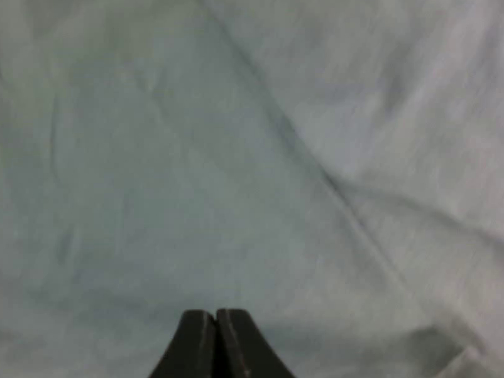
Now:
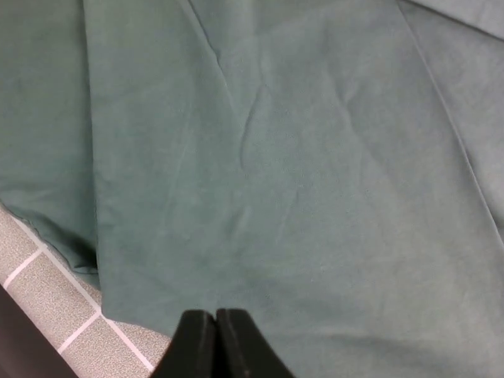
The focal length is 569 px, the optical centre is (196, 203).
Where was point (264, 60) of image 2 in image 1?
[54, 64]
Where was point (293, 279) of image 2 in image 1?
[140, 291]
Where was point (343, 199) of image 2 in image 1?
[172, 194]
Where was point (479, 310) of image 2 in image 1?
[332, 275]
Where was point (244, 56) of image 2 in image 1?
[31, 64]
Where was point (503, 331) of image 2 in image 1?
[360, 291]
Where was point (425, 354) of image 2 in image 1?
[289, 333]
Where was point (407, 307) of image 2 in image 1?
[261, 290]
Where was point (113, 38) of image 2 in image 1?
out of view
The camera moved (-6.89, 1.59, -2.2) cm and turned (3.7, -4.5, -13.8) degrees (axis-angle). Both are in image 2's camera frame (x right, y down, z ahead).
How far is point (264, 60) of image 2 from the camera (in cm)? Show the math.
Same point in image 1: (54, 64)
Lens distortion: small
With the camera's turn undone = (54, 64) rotated by (-3.7, 4.5, 13.8) degrees = (134, 80)
Parallax in x = 134 - 264 = -130 px
Pixels from centre = 134 - 196 = -62 px
Depth = (focal length * move right - pixels from centre * move ahead) / parallax = (569 * (-6.89) - (-62) * (-2.2)) / (-130) = (-3920.41 - 136.4) / (-130) = -4056.81 / (-130) = 31.2 cm
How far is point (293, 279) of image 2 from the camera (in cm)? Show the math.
Same point in image 1: (140, 291)
Lens distortion: small
With the camera's turn undone = (140, 291) rotated by (-3.7, 4.5, 13.8) degrees = (160, 317)
Parallax in x = 160 - 293 = -133 px
Pixels from centre = 160 - 196 = -36 px
Depth = (focal length * move right - pixels from centre * move ahead) / parallax = (569 * (-6.89) - (-36) * (-2.2)) / (-133) = (-3920.41 - 79.2) / (-133) = -3999.61 / (-133) = 30.1 cm
